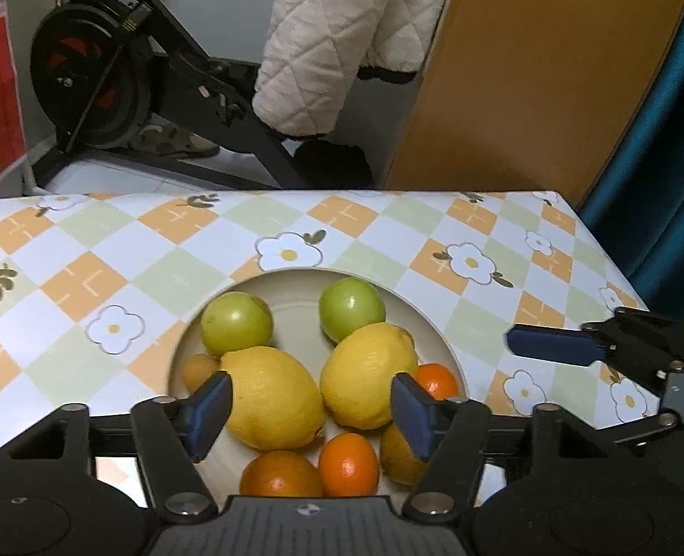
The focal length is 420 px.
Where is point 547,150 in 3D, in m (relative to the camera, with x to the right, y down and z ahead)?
(0.314, -0.193, 0.559)

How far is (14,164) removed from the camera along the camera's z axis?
772 millimetres

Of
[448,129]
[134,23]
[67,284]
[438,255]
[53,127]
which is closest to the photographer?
[67,284]

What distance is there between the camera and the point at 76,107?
0.956 m

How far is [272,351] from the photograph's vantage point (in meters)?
0.228

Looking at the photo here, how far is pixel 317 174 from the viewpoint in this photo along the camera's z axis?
1135 mm

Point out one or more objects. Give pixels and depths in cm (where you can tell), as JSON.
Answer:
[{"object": "white quilted coat", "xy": [347, 17], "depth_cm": 57.3}, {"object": "wooden panel", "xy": [559, 44], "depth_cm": 44.2}, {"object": "small brown fruit", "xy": [199, 371]}, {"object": "exercise bike", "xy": [107, 72], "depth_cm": 86.7}, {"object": "cream plate", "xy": [413, 328]}]

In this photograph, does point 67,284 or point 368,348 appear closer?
point 368,348

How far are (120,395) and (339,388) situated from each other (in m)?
0.144

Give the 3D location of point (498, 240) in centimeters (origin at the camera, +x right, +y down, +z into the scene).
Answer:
(17.7, -4.3, 44.9)

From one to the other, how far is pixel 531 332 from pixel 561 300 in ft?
0.773

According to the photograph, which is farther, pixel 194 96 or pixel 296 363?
pixel 194 96

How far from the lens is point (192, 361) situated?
242 mm

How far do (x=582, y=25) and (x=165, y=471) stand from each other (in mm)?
621

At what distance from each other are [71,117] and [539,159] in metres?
1.209

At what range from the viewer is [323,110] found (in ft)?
2.321

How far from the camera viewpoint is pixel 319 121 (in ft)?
2.390

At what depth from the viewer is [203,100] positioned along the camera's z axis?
36.96 inches
